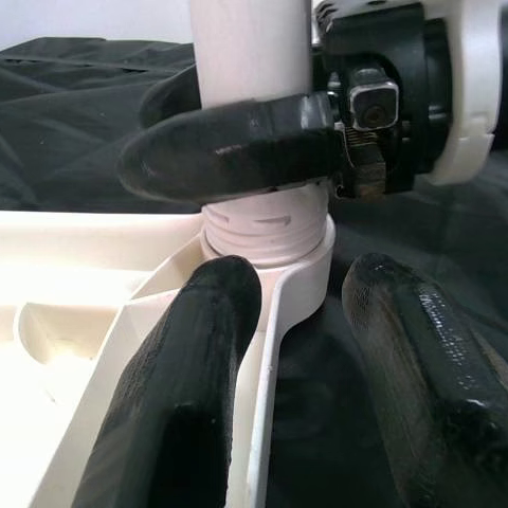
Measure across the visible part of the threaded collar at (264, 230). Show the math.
Real span ≈ 5.2 cm
Edges: (201, 243), (326, 219)
Apparent span = √((326 - 201)² + (243 - 219)²) = 127 px
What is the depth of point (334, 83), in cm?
12.0
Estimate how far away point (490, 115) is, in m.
0.116
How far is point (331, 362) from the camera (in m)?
0.189
